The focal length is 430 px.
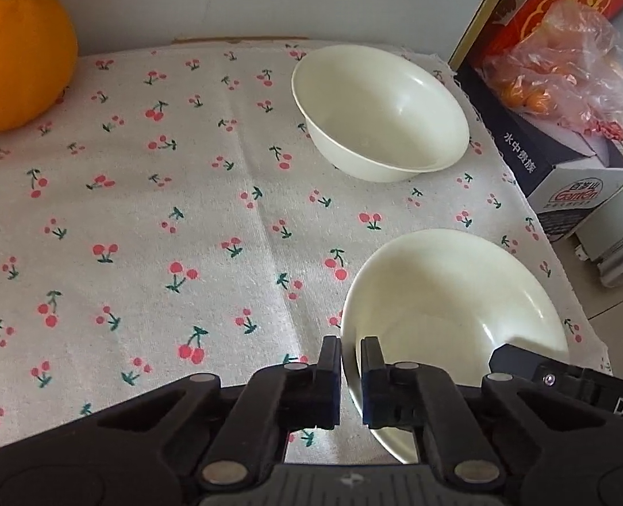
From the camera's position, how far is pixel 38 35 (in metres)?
0.18

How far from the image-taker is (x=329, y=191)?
25.5 cm

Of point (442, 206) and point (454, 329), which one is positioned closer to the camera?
point (454, 329)

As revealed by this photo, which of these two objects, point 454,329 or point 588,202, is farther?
point 588,202

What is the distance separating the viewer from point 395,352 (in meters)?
0.18

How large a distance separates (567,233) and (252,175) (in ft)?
2.28

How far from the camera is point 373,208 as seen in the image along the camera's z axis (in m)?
0.26

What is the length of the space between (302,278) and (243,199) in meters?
0.06

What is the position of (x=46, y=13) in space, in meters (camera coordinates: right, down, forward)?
(-0.159, -0.138, 0.185)

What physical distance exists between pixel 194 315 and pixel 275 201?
0.08 meters

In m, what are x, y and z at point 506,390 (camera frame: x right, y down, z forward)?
(0.043, 0.031, 0.085)

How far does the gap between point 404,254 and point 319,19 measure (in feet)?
0.83

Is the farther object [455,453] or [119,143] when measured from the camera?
[119,143]

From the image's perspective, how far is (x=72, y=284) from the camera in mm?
190

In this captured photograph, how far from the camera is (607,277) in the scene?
2.154 feet

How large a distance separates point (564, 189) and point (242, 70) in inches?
18.47

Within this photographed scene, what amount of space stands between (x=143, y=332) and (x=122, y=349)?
13mm

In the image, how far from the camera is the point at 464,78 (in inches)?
22.63

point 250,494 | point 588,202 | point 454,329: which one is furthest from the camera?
point 588,202

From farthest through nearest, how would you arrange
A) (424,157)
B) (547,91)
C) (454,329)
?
(547,91), (424,157), (454,329)

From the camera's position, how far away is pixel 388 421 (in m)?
0.10

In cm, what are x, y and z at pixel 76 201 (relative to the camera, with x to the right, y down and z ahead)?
(-13.1, -2.8, 21.1)

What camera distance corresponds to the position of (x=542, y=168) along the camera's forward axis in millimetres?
478
